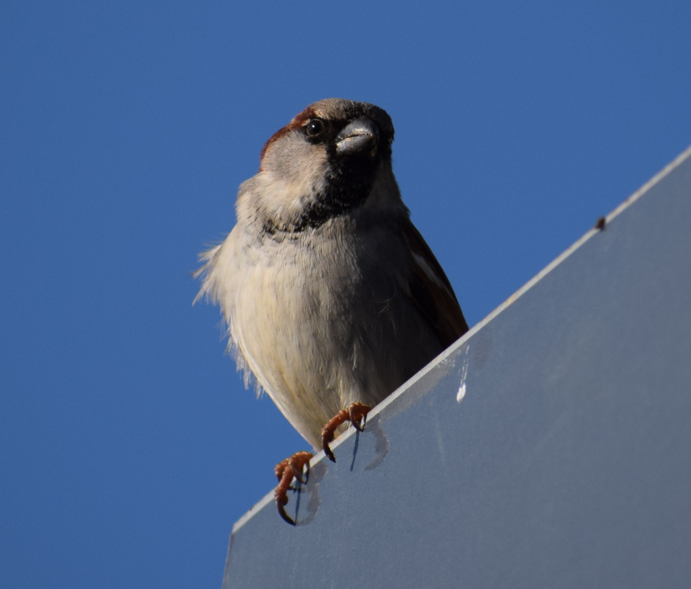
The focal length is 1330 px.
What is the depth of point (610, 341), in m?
0.21
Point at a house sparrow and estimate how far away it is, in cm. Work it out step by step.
Pixel: (328, 275)
Opposite edges: (292, 522), (328, 101)
Size in pixels = √((328 - 292)² + (522 - 101)²) = 423 px
Real size ≈ 11.0 cm
Distance from the camera = focal length · real size / size in pixels = 1330 · 11.0 / 423 = 34.6 cm
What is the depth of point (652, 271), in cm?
21.3
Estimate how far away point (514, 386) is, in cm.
22.7
